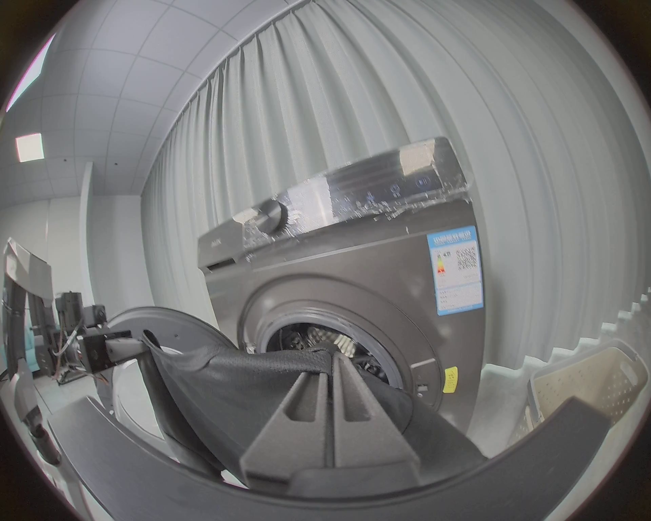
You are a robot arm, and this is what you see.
Subtracting the depth of the point at (413,344) from that of the point at (204,298) gives 1143 millimetres.
How much farther the point at (305,169) is than the point at (397,200) from the camera: 598 millimetres.
The point at (190,199) sits 1357 millimetres from the camera.
